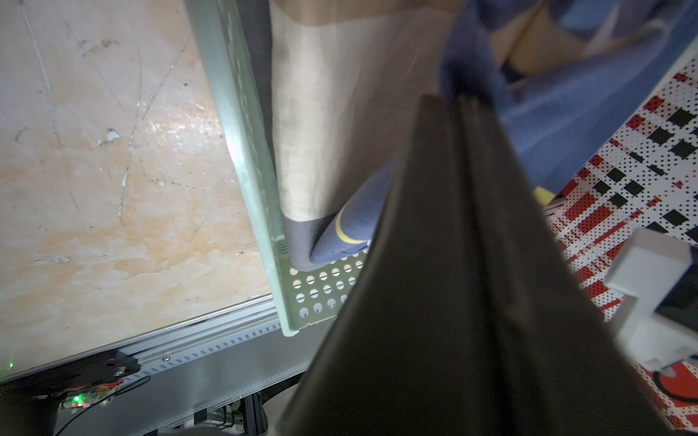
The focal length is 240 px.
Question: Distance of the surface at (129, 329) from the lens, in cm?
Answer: Around 25.6 cm.

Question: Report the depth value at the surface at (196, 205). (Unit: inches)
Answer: About 7.2 in from the camera.

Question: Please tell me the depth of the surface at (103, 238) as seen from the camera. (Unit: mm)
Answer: Roughly 174 mm.

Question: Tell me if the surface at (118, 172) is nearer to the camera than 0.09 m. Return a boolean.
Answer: false

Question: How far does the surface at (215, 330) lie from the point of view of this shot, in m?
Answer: It's roughly 0.326 m from the lens.

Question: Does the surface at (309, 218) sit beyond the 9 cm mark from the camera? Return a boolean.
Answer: true

